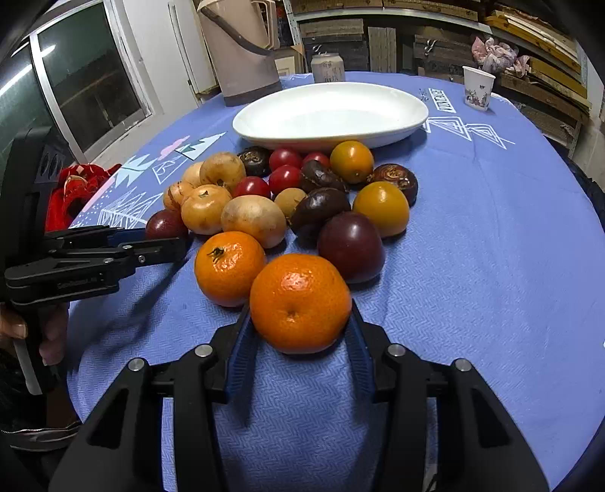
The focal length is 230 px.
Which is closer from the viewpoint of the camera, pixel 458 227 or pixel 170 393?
pixel 170 393

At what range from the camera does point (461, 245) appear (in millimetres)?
134

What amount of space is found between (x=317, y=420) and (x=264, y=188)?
16.1cm

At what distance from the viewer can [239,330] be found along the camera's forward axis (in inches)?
3.57

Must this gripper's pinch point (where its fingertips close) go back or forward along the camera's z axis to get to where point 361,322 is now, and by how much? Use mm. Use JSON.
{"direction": "back", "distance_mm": 35}

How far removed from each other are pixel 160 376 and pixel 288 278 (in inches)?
2.60

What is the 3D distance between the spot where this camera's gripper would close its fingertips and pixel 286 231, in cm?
6.6

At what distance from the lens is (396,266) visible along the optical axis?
0.448ft

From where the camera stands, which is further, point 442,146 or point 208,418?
point 442,146

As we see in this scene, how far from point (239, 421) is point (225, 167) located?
0.624 feet

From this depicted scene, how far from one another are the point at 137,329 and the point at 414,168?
0.278 meters

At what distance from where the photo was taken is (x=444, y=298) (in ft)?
0.378

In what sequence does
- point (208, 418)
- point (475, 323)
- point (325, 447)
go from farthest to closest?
1. point (475, 323)
2. point (325, 447)
3. point (208, 418)

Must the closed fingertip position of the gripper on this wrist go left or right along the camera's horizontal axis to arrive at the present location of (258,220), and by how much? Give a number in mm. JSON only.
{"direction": "left", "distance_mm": 25}

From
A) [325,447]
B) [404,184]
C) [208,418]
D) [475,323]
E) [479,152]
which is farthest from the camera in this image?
[479,152]

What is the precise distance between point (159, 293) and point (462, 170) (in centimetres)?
30.1

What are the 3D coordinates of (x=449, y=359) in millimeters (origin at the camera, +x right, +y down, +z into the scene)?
(79, 58, 93)

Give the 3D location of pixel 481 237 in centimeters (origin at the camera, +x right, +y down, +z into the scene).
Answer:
(13.6, -0.8, 13.3)

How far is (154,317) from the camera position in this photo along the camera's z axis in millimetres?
145

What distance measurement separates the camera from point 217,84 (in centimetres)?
132.7

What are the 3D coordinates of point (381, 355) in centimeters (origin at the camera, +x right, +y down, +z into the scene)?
(2.9, 3.8, 7.3)

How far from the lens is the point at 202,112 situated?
515 millimetres

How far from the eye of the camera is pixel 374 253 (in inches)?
4.53

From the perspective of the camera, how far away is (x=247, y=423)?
0.303 feet

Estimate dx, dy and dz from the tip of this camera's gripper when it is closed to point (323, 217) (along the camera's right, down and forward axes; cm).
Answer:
(1.3, -5.5, 0.5)

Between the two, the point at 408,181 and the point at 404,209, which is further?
the point at 408,181

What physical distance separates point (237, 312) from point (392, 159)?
0.199 metres
